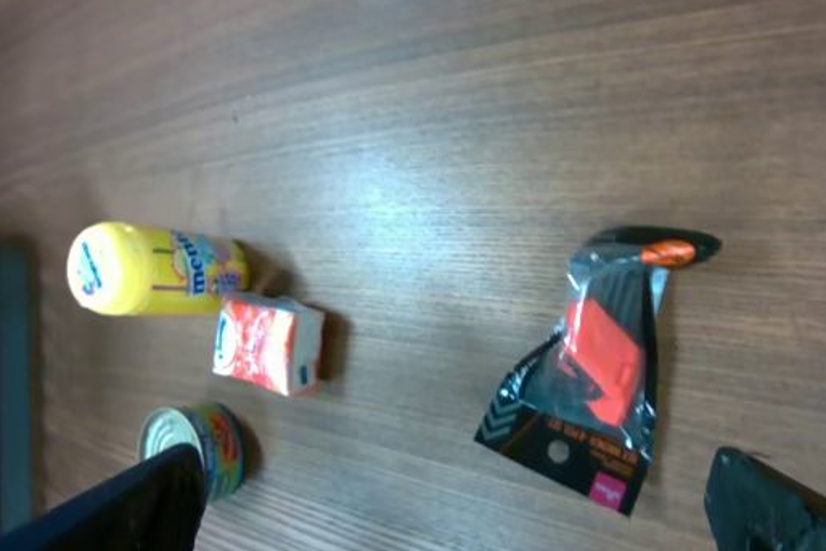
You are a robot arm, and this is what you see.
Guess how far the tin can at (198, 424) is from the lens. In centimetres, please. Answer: About 34.9 cm
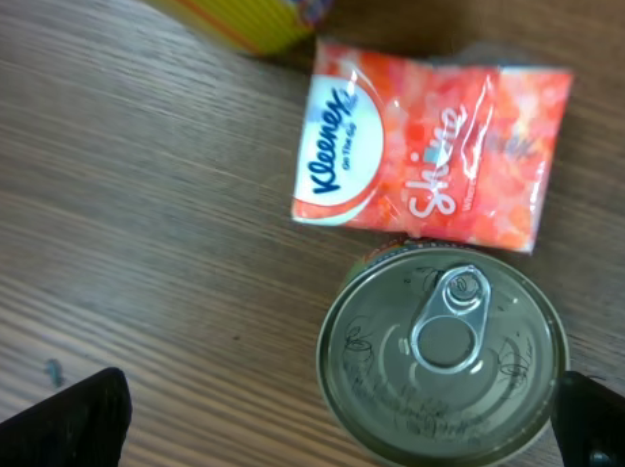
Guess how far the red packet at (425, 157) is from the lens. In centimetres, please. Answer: About 12.2 cm
